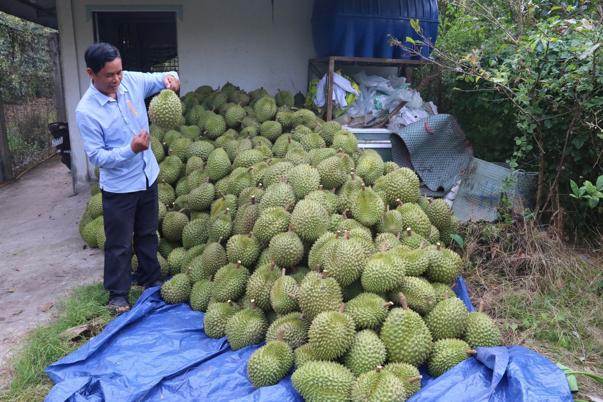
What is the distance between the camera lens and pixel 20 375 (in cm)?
243

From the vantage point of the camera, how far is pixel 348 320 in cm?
220

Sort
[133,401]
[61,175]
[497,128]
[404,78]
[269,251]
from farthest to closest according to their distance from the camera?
[61,175], [404,78], [497,128], [269,251], [133,401]

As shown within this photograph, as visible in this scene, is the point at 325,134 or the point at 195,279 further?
the point at 325,134

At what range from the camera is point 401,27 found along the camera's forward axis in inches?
210

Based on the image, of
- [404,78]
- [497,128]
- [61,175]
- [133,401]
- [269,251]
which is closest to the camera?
[133,401]

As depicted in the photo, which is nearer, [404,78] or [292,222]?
[292,222]

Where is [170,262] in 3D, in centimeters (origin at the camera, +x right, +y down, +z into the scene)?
(-116, 55, 361)

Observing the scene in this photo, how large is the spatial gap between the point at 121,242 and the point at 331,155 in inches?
74.4

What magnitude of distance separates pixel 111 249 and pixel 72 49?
416 cm

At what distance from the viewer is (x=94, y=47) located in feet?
8.64

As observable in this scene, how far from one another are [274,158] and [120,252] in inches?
63.3

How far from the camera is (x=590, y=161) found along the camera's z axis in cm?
342

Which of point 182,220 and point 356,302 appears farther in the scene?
point 182,220

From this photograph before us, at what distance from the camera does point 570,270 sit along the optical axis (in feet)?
10.1

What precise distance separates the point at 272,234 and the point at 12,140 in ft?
23.2

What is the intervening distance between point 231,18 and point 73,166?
10.7 ft

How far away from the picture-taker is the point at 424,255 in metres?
2.59

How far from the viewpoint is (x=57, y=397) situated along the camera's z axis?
7.06 feet

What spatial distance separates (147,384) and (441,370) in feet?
5.34

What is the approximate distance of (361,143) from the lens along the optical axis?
200 inches

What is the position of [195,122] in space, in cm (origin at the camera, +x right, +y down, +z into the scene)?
(-132, -98, 507)

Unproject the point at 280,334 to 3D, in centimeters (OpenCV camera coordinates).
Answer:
(-12, 75, 230)
